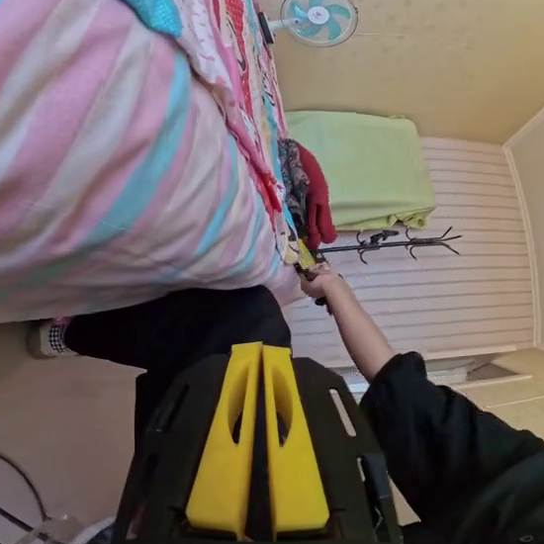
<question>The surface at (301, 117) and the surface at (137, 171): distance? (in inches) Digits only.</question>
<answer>112.0</answer>
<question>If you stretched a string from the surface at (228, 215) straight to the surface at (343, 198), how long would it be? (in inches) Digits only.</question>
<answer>96.5</answer>
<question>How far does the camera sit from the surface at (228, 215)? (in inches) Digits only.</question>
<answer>10.3</answer>
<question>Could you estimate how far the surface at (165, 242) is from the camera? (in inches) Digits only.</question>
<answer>7.9</answer>
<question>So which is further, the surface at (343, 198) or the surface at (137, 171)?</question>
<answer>surface at (343, 198)</answer>
